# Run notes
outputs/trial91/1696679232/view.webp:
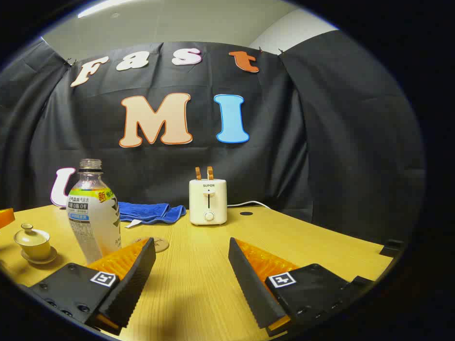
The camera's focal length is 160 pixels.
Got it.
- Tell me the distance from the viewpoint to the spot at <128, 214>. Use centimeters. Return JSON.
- {"estimate_cm": 48.9}
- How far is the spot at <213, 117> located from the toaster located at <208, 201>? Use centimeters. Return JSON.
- {"estimate_cm": 52.1}
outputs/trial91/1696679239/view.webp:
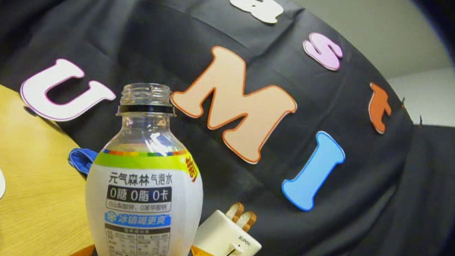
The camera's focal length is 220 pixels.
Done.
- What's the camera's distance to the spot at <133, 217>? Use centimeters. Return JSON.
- {"estimate_cm": 7.6}
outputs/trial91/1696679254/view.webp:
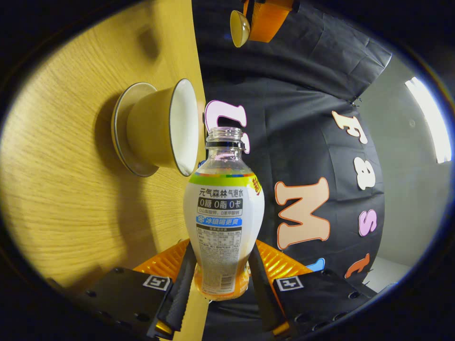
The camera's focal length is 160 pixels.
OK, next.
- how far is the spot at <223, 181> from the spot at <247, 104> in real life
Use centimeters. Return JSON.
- {"estimate_cm": 90.9}
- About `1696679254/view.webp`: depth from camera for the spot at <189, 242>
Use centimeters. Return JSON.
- {"estimate_cm": 12.2}
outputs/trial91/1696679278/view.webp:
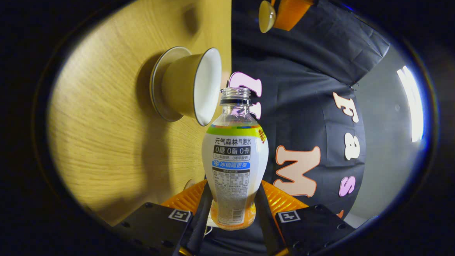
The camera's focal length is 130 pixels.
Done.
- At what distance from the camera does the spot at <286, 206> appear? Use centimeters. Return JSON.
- {"estimate_cm": 7.6}
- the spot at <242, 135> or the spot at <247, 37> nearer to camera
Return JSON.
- {"estimate": "spot at <242, 135>"}
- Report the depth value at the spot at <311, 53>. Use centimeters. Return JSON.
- {"estimate_cm": 60.4}
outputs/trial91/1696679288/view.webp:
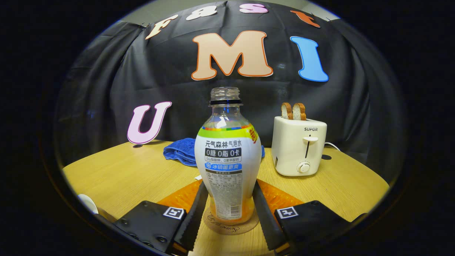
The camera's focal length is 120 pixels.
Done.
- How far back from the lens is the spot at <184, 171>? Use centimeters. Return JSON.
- {"estimate_cm": 33.0}
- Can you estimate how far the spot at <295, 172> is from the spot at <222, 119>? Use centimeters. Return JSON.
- {"estimate_cm": 29.7}
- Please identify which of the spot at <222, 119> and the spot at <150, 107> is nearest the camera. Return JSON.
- {"estimate": "spot at <222, 119>"}
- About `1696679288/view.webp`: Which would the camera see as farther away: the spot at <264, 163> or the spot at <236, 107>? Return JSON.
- {"estimate": "spot at <264, 163>"}
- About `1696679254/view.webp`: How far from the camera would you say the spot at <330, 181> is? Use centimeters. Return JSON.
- {"estimate_cm": 74.8}
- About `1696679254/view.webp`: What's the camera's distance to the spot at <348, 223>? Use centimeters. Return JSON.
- {"estimate_cm": 65.7}
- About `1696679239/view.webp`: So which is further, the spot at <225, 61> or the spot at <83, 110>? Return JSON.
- {"estimate": "spot at <225, 61>"}
